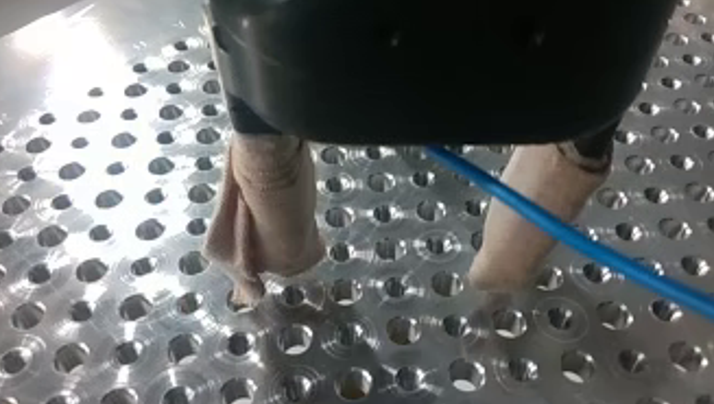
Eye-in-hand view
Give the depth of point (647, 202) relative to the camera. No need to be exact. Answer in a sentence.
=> The distance between the lens and point (647, 202) is 0.21 metres.
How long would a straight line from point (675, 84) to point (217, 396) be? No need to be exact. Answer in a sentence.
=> The direct distance between point (675, 84) and point (217, 396) works out to 0.20 metres.
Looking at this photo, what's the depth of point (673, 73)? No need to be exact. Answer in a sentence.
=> As far as I can tell, point (673, 73) is 0.25 metres from the camera.
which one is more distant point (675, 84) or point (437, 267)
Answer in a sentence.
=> Measured from the camera, the farther of point (675, 84) and point (437, 267) is point (675, 84).
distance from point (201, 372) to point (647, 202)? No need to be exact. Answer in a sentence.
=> A straight line from point (201, 372) to point (647, 202) would be 0.14 metres long.
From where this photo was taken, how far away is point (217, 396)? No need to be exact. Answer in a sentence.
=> As far as I can tell, point (217, 396) is 0.16 metres from the camera.
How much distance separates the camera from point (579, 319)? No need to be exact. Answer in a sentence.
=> Point (579, 319) appears at a camera distance of 0.18 metres.
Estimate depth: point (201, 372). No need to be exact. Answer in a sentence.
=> The z-distance from the camera to point (201, 372) is 0.17 metres.
